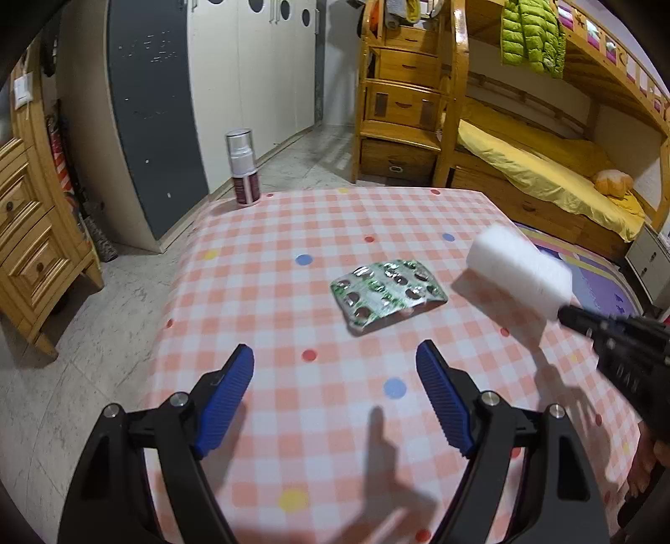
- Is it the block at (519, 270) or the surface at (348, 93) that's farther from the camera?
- The surface at (348, 93).
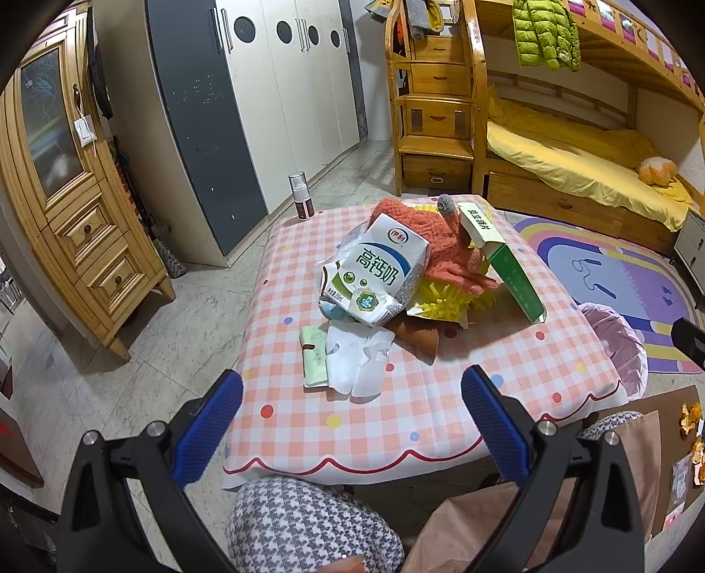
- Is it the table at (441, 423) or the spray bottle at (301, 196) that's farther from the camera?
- The spray bottle.
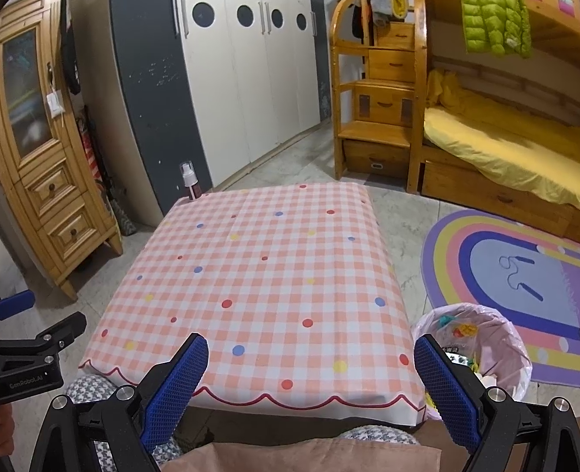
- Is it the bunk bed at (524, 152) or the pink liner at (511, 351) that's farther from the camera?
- The bunk bed.
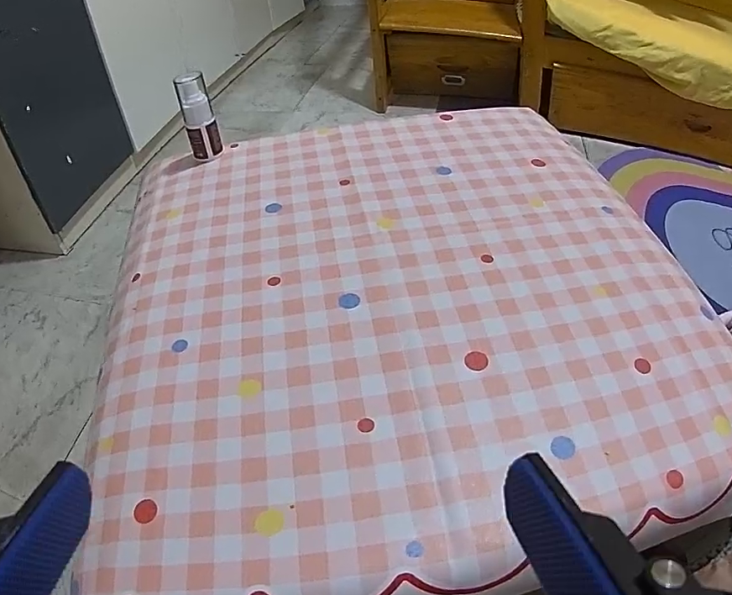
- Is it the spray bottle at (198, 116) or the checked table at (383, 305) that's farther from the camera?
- The spray bottle.
